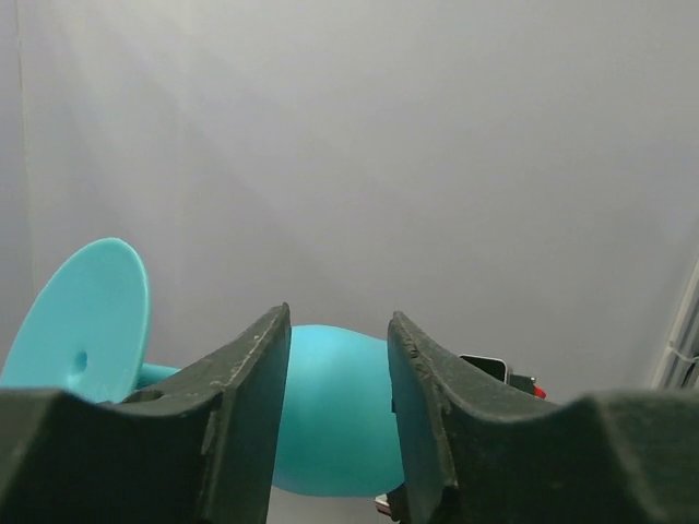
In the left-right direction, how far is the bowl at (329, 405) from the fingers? 0.3 centimeters to the left
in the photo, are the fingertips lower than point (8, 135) yes
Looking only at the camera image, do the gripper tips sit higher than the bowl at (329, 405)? yes
